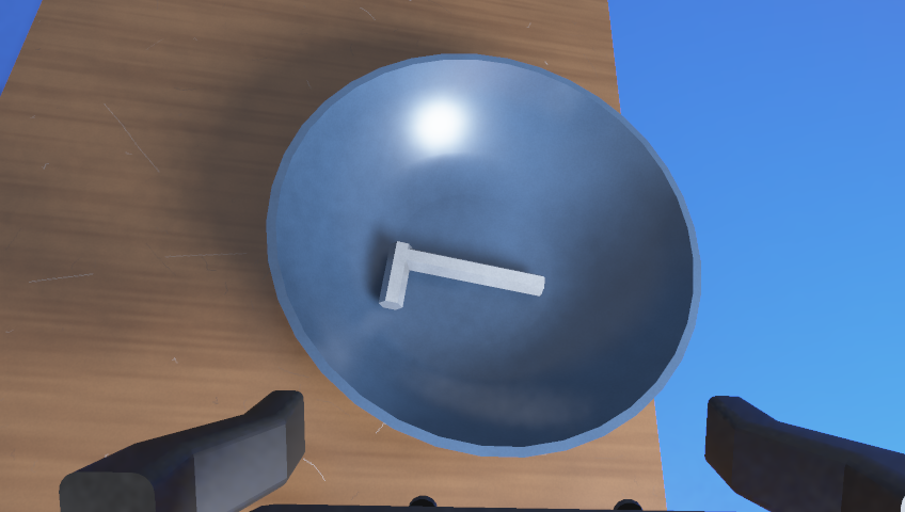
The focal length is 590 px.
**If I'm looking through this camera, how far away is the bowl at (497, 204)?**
25.2 centimeters

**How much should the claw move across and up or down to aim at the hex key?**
left by 1.7 centimeters and up by 3.1 centimeters

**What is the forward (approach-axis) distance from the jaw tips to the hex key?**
7.5 centimeters

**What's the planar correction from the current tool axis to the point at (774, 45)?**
right by 16.5 centimeters and up by 14.2 centimeters

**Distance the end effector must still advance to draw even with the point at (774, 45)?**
20.3 centimeters

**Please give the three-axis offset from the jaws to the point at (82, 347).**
left by 14.2 centimeters, up by 0.8 centimeters and forward by 4.6 centimeters

